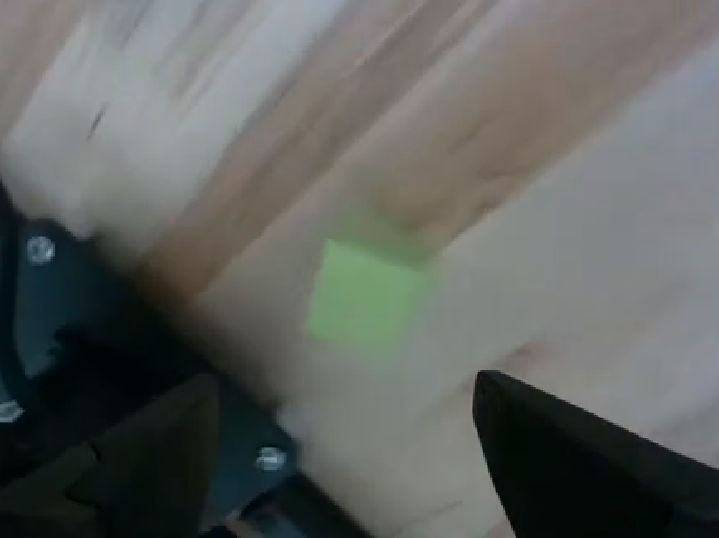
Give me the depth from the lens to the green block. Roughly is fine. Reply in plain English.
Relative to the camera, the green block sits at a depth of 15 centimeters.
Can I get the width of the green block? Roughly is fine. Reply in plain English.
The real width of the green block is roughly 3 centimeters.
